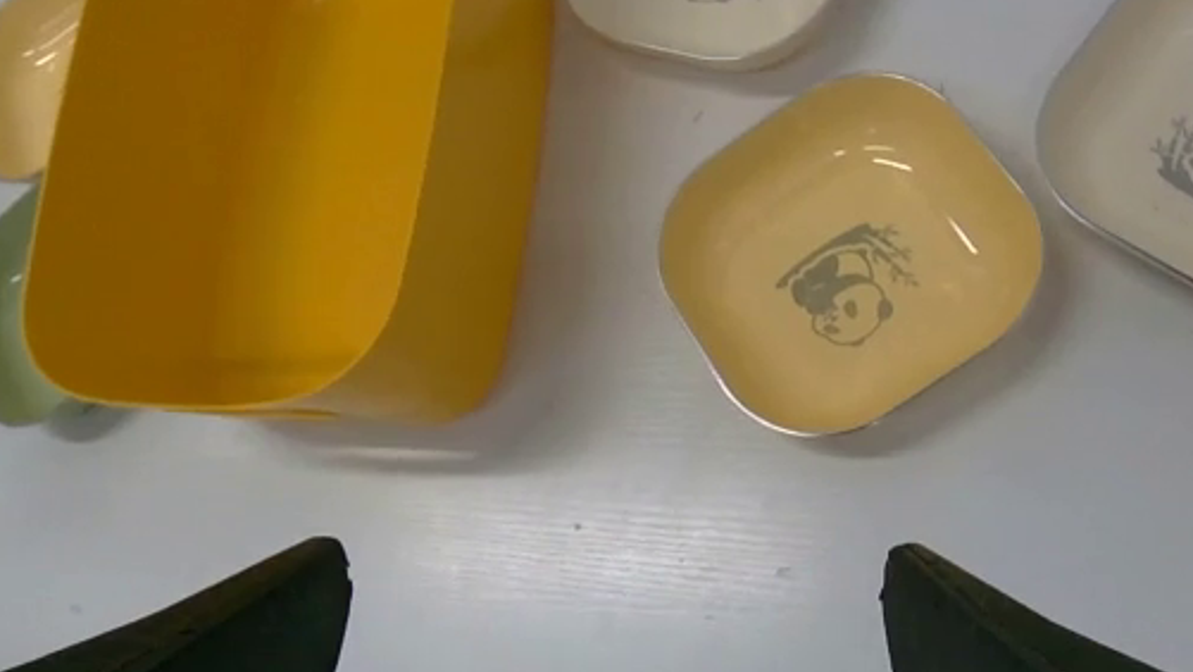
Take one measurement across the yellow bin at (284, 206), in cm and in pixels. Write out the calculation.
Real span: about 22.7 cm
Edges: (58, 126), (536, 156)
Span in the image = sqrt((536 - 58)^2 + (156 - 126)^2) = 479 px
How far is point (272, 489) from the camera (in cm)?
49.7
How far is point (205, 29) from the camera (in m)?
0.509
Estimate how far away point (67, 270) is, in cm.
43.9
